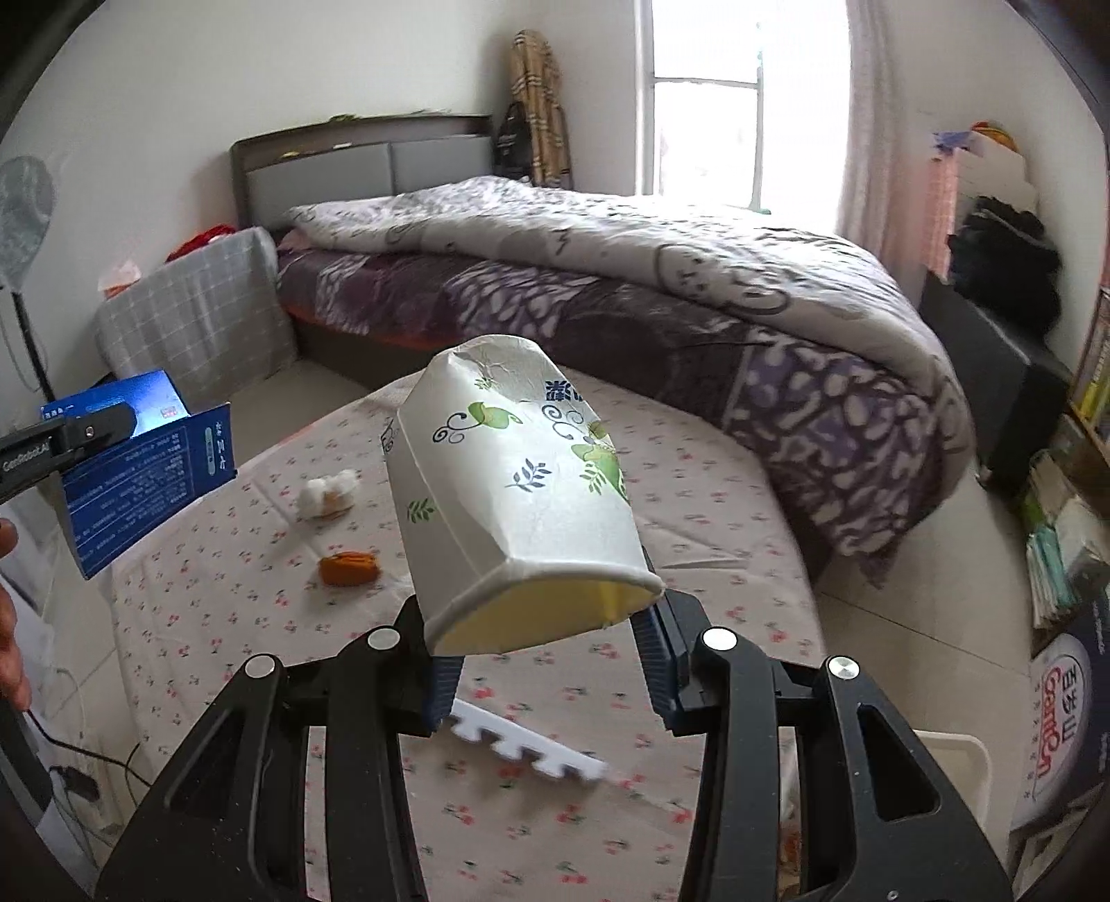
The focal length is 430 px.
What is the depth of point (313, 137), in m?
1.236
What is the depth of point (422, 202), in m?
1.455
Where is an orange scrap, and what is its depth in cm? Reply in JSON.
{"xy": [349, 567], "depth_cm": 31.3}
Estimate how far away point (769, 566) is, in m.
0.321
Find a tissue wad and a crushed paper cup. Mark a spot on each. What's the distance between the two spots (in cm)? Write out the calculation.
Tissue wad: pixel (328, 491), depth ≈ 36.3 cm
Crushed paper cup: pixel (517, 500), depth ≈ 7.3 cm
Offset across the image ≈ 20.9 cm
Depth offset = 36.3 - 7.3 = 29.0 cm
Total distance = sqrt(offset across the image^2 + depth offset^2) = sqrt(20.9^2 + 29.0^2) = 35.7 cm
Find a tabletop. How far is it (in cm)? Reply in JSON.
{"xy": [694, 486], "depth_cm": 39.9}
